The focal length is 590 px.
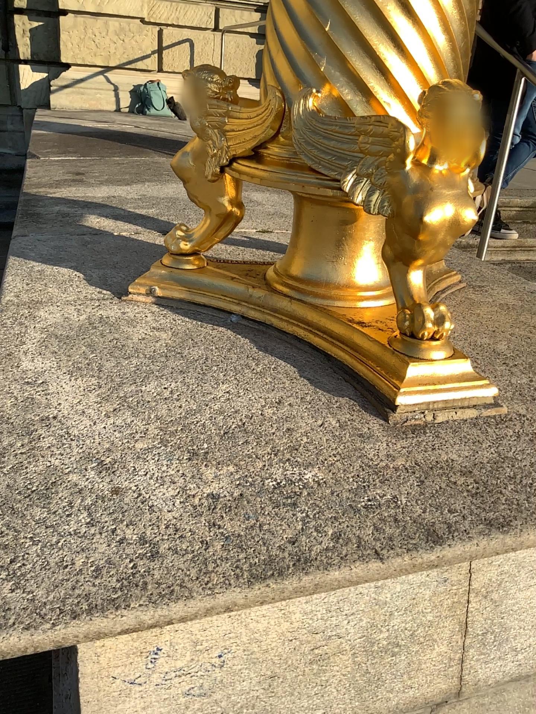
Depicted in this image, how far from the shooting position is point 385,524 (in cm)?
73

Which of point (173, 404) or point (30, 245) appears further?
point (30, 245)

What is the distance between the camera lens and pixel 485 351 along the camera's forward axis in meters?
1.22

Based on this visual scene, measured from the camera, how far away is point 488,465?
33.8 inches

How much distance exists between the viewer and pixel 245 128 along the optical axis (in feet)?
3.67

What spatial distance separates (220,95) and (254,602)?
3.10 feet

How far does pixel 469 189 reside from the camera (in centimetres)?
96

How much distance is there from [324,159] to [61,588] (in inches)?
30.1

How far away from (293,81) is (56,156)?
2300 mm

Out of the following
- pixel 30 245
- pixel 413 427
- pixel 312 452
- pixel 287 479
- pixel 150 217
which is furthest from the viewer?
pixel 150 217

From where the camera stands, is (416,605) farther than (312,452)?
Yes

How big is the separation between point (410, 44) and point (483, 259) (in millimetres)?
1221

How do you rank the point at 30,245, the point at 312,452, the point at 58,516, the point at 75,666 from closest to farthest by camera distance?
the point at 58,516, the point at 312,452, the point at 75,666, the point at 30,245

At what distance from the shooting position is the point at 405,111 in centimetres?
97

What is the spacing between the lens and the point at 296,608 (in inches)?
34.4

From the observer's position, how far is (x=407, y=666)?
101cm

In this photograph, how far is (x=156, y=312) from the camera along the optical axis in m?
1.28

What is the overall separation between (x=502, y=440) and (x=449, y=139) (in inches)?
18.7

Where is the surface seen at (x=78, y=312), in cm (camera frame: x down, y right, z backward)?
(-8, -40, -126)

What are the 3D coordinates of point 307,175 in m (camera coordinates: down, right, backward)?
(-0.30, 0.07, -1.02)

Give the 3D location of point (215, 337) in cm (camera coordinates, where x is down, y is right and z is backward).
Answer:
(-2, -10, -118)

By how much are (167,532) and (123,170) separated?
2.40m
